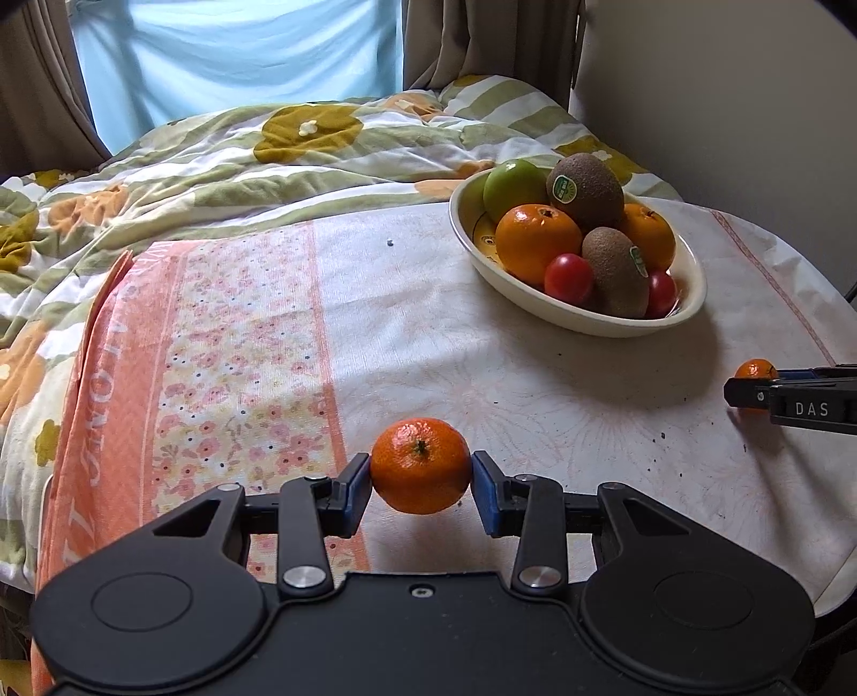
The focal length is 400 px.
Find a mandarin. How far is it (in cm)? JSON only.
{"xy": [421, 464], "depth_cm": 13.3}
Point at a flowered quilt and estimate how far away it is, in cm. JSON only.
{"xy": [225, 156], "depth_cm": 75.2}
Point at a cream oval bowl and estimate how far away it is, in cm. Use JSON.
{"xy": [576, 316], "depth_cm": 20.8}
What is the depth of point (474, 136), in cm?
76.7
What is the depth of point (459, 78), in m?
1.00
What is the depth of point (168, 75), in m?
0.89
